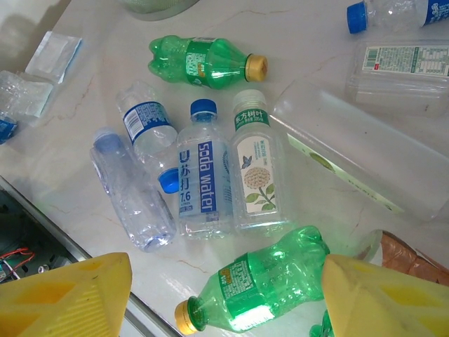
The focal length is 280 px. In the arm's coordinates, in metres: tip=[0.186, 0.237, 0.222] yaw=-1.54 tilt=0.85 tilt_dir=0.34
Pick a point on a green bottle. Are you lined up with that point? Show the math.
Green bottle: at (276, 277)
Spot straight below the gripper: (285, 265)
Offset right in the picture ≈ -0.007 m
Offset up in the picture ≈ -0.010 m
Picture right, in the arm's axes = (cos(yaw), sin(yaw)) = (cos(-1.54), sin(-1.54)) = (0.031, -1.000)
Picture up, in the arm's axes = (-sin(yaw), cos(yaw)) = (1.000, 0.031)
Move = offset right · picture right + offset up · picture up = -0.007 · (0.031, -1.000) + (-0.010) · (1.000, 0.031) = (-0.010, 0.007) m
Goal = tip + move = (0.186, 0.237) + (-0.010, 0.007) = (0.176, 0.244) m
Length of the move = √((-0.010)² + 0.007²) = 0.012 m
Lined up (within 0.02 m)? 0.012 < 0.02, so yes
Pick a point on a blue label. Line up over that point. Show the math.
Blue label: at (149, 115)
Spot straight below the gripper: (285, 265)
Offset right in the picture ≈ -0.152 m
Offset up in the picture ≈ 0.170 m
Picture right, in the arm's axes = (cos(yaw), sin(yaw)) = (cos(-1.54), sin(-1.54)) = (0.031, -1.000)
Picture up, in the arm's axes = (-sin(yaw), cos(yaw)) = (1.000, 0.031)
Move = offset right · picture right + offset up · picture up = -0.152 · (0.031, -1.000) + 0.170 · (1.000, 0.031) = (0.165, 0.157) m
Goal = tip + move = (0.186, 0.237) + (0.165, 0.157) = (0.351, 0.394) m
Length of the move = √(0.165² + 0.157²) = 0.228 m
Already lined up (within 0.02 m)? 0.228 ≥ 0.02, so no
